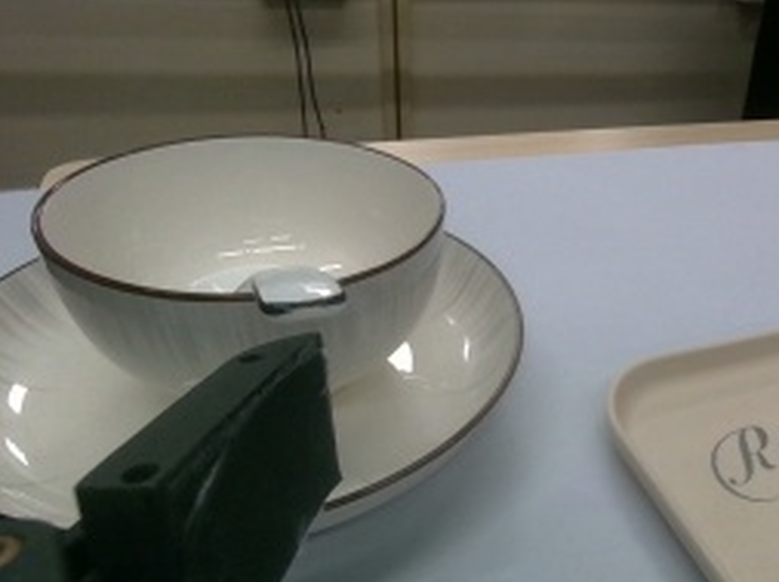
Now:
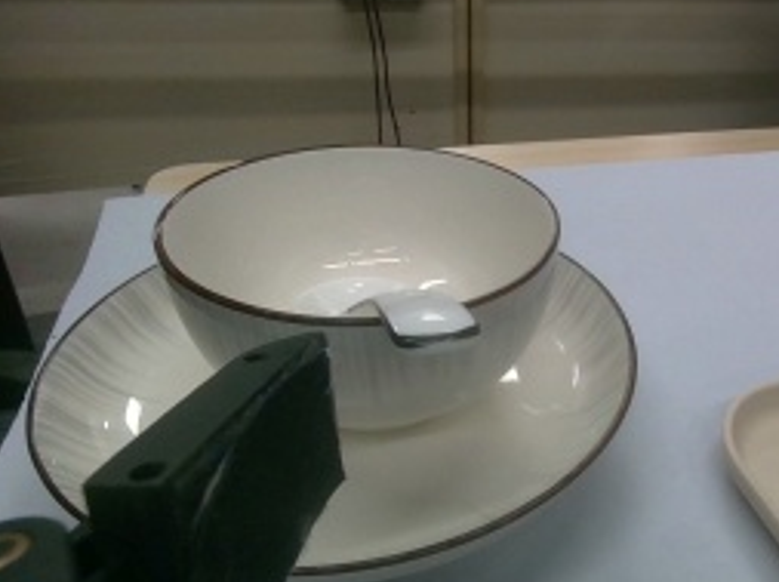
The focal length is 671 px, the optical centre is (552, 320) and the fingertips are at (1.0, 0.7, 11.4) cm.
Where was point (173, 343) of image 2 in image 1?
[59, 329]
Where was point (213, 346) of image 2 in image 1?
[97, 328]
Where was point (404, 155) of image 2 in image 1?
[298, 145]
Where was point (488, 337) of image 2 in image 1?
[367, 312]
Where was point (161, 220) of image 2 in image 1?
[40, 207]
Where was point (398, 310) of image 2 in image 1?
[271, 283]
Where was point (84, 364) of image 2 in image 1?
out of view
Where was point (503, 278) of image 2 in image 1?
[387, 257]
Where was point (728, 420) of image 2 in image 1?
[612, 392]
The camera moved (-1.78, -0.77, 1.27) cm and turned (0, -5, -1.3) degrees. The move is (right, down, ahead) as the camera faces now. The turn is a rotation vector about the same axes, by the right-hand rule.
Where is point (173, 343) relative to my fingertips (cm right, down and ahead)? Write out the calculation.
Same point in image 1: (59, 329)
Lens distortion: small, but the point shifts too little to triangulate reliably
Depth by eye ≈ 23.6 cm
Right of the camera = (x - centre x) * depth / focal length = (173 - 552) * 23.6 / 671 = -13.3 cm
Down from the camera = (y - centre y) * depth / focal length = (343 - 320) * 23.6 / 671 = 0.8 cm
From the fingertips = (right, down, depth) - fingertips = (-13.3, 0.8, 23.6) - (1.0, 0.7, 11.4) = (-14.3, 0.1, 12.2) cm
Would closing now pinch that exact spot? no
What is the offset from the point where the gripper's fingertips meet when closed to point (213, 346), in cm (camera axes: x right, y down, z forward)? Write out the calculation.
Same point in image 1: (97, 328)
Lens distortion: small, but the point shifts too little to triangulate reliably
Depth by eye ≈ 16.8 cm
Right of the camera = (x - centre x) * depth / focal length = (213 - 552) * 16.8 / 671 = -8.5 cm
Down from the camera = (y - centre y) * depth / focal length = (346 - 320) * 16.8 / 671 = 0.7 cm
From the fingertips = (right, down, depth) - fingertips = (-8.5, 0.7, 16.8) - (1.0, 0.7, 11.4) = (-9.5, 0.0, 5.4) cm
Would closing now pinch that exact spot? no
